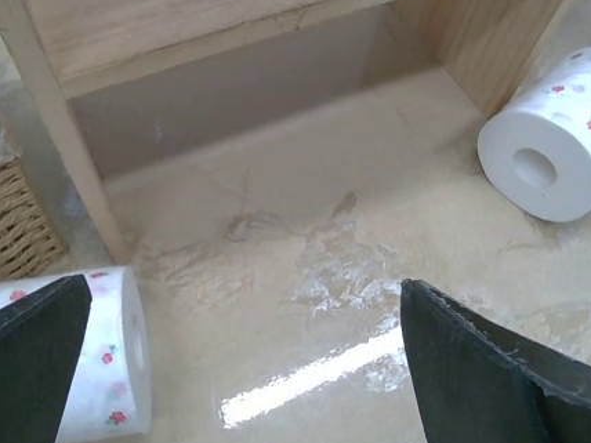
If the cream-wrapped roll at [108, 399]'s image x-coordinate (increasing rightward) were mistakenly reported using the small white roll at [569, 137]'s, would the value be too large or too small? too large
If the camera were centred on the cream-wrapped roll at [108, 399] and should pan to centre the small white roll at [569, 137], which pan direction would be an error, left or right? left
